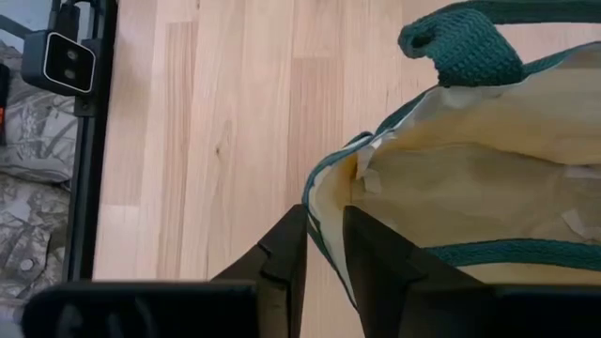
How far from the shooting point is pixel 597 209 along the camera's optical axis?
195mm

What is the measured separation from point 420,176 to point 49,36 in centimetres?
31.7

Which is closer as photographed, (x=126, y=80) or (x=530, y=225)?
(x=530, y=225)

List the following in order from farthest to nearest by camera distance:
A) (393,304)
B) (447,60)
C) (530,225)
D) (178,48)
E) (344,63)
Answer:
(178,48) → (344,63) → (530,225) → (447,60) → (393,304)

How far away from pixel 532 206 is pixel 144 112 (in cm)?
32.8

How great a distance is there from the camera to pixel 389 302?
0.068 m

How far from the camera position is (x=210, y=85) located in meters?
0.282

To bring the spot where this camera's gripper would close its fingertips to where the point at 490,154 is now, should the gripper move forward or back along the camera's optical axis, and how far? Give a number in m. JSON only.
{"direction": "forward", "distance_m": 0.094}

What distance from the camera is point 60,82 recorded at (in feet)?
0.864

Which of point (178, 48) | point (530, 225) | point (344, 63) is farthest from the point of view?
point (178, 48)

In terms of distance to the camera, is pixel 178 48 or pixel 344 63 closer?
pixel 344 63

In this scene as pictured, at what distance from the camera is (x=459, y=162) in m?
0.206

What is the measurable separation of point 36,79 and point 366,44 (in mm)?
280

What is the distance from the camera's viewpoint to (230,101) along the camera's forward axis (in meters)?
0.277

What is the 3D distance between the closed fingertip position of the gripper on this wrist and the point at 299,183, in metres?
0.149

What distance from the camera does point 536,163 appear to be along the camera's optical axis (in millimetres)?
200

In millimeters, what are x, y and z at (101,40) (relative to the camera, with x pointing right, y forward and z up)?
(-196, 302, 127)

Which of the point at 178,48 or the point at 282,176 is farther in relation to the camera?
the point at 178,48

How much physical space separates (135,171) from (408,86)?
0.846 ft

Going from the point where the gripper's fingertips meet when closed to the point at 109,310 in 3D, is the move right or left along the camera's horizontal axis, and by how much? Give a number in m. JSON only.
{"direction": "left", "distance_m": 0.032}

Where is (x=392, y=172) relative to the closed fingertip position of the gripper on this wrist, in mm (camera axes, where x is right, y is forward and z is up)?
(54, 102, 16)

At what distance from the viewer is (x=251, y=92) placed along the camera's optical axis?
274mm

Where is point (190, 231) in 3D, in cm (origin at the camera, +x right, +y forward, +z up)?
(-9.7, 27.3, -5.7)

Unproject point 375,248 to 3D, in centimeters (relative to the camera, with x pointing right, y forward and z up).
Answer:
(1.9, 7.4, -2.0)

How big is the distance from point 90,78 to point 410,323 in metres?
0.337

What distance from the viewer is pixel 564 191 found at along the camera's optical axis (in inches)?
7.80

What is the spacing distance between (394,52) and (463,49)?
16.7cm
